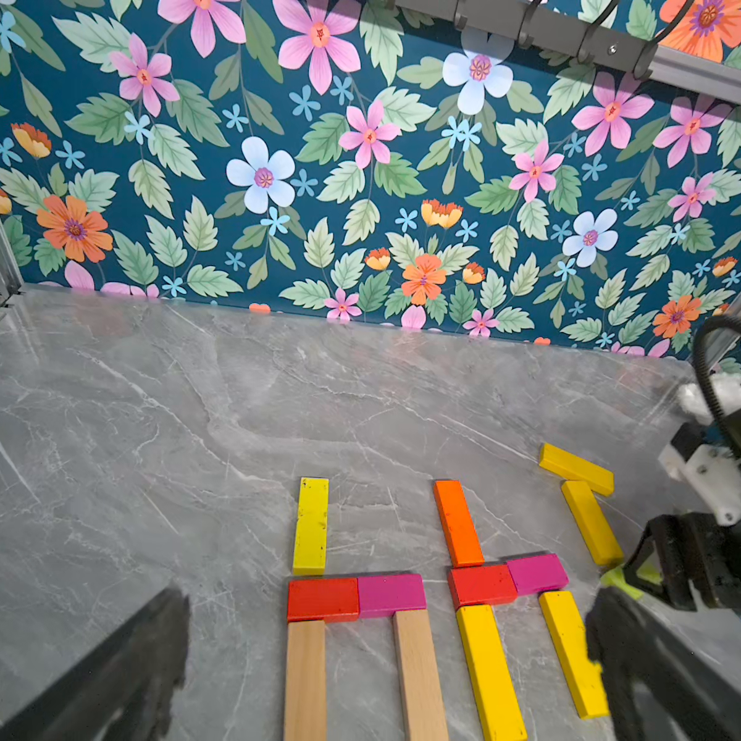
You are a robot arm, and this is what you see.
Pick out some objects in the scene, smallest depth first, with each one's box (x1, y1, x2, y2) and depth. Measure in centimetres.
1. natural wood block: [283, 621, 327, 741], 30.5 cm
2. natural wood block: [393, 609, 449, 741], 31.7 cm
3. yellow wooden block: [457, 605, 528, 741], 32.5 cm
4. red wooden block: [287, 578, 359, 622], 35.3 cm
5. magenta wooden block: [358, 574, 427, 619], 36.6 cm
6. yellow wooden block: [293, 477, 329, 576], 37.6 cm
7. yellow wooden block: [538, 591, 609, 719], 38.3 cm
8. red wooden block: [449, 564, 517, 609], 39.4 cm
9. magenta wooden block: [506, 553, 569, 596], 41.1 cm
10. orange wooden block: [434, 480, 484, 567], 42.4 cm
11. yellow wooden block: [540, 443, 614, 496], 53.1 cm

